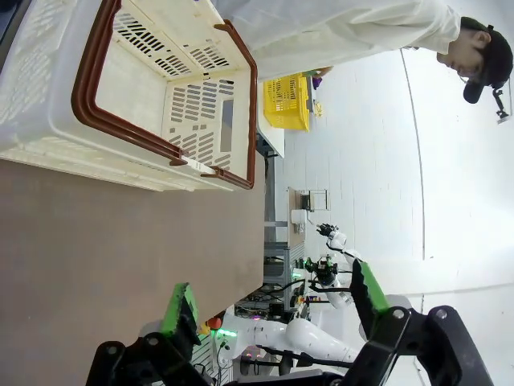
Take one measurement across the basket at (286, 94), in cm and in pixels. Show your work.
Physical size ≈ 21.1 cm
Edge pixels: (264, 102), (306, 102)
Size in pixels = 306 − 264 = 42 px
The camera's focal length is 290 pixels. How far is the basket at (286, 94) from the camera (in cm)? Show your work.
Depth = focal length × physical size ÷ size in pixels = 290 × 21.1 ÷ 42 = 145.7 cm
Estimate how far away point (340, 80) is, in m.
4.539
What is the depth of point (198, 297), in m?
0.710
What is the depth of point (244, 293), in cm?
104.5
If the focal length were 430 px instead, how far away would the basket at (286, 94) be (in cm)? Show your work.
Depth = focal length × physical size ÷ size in pixels = 430 × 21.1 ÷ 42 = 216.0 cm
